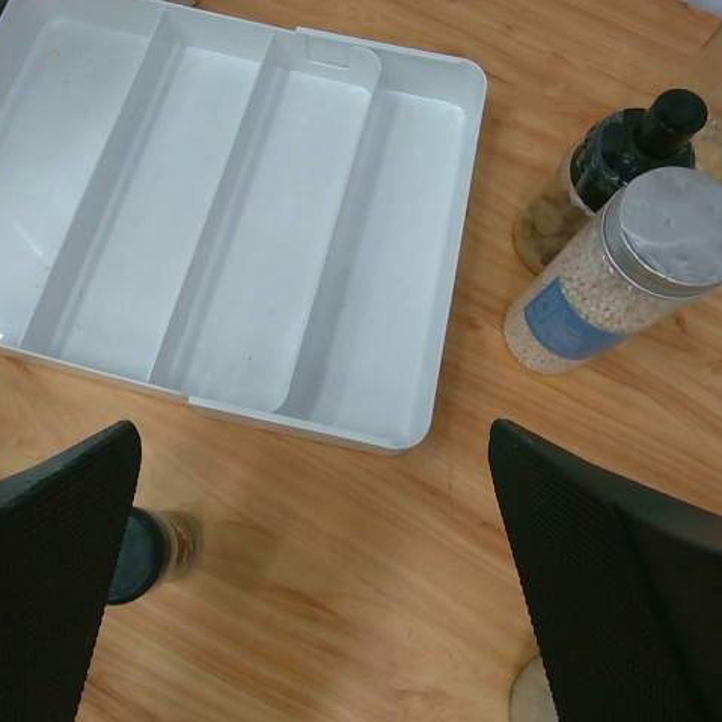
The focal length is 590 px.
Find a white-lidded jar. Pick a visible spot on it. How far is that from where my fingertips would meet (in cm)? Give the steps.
Where the fingertips would meet: at (314, 437), depth ≈ 14.9 cm
White-lidded jar: at (668, 238), depth ≈ 24.1 cm
Ahead = object depth − fingertip depth = 24.1 − 14.9 = 9.2 cm
Right of the fingertips ≈ 14.7 cm
Down from the fingertips ≈ -7.0 cm
Straight-line distance = √(ahead² + right² + down²) = √(9.2² + 14.7² + (-7.0)²) = 18.7 cm
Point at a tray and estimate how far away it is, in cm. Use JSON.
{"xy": [199, 208], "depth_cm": 40.1}
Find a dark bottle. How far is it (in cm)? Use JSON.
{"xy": [635, 142], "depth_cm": 28.9}
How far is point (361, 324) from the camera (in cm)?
38.2
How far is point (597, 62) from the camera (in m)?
0.447
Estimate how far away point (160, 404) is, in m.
0.369
